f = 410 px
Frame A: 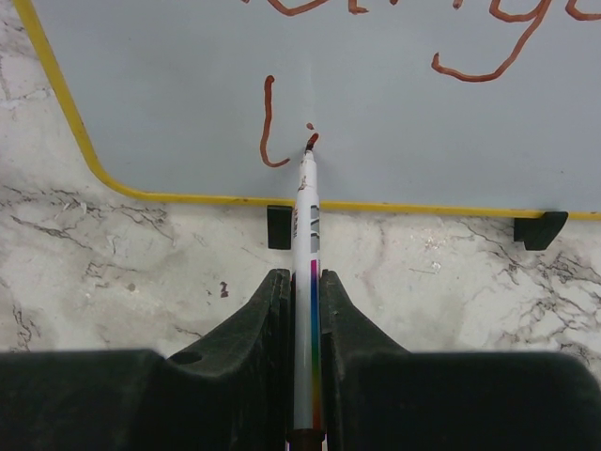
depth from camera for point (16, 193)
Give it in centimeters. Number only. 24.0
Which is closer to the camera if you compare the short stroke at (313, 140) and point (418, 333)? short stroke at (313, 140)
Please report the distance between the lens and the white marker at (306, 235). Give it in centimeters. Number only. 15.2
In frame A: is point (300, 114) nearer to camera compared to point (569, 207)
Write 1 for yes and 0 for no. 1
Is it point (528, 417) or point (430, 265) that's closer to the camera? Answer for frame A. point (528, 417)
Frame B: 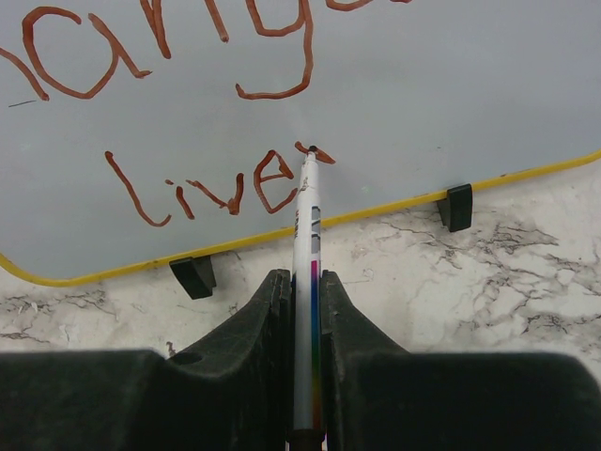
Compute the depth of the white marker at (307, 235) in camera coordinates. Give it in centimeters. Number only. 15.3
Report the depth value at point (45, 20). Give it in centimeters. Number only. 14.5
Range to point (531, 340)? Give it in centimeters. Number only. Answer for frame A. 25.5
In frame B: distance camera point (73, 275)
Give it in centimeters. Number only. 23.7
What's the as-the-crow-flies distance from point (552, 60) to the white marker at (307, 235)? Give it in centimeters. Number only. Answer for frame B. 13.6
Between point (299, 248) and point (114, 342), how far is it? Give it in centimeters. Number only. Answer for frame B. 17.3
